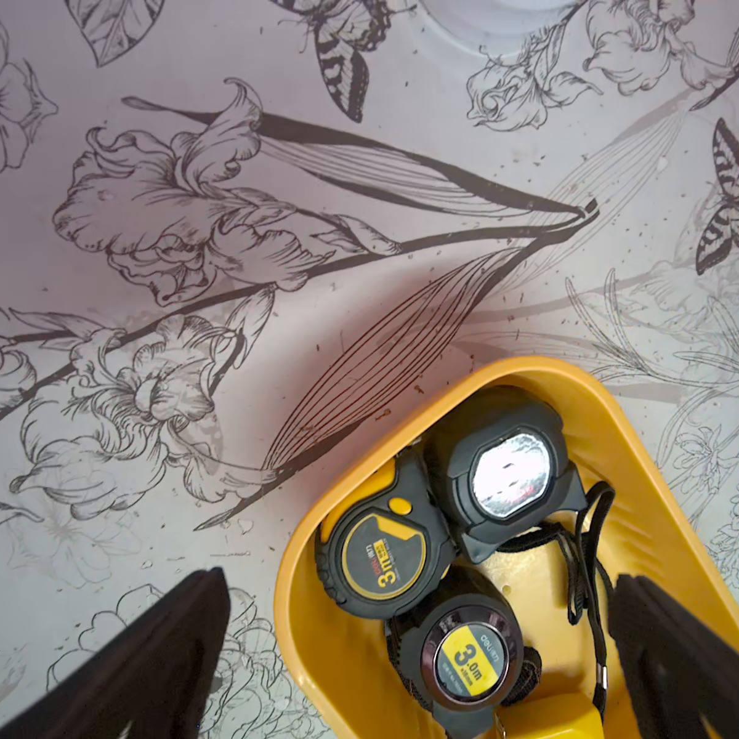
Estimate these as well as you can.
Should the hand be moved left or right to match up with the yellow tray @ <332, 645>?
left
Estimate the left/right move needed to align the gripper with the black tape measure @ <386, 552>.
left by 1.8 cm
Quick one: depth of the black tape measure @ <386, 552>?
18.8 cm
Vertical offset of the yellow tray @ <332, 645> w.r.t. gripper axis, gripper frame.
down by 9.5 cm
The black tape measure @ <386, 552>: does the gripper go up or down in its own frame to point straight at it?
down
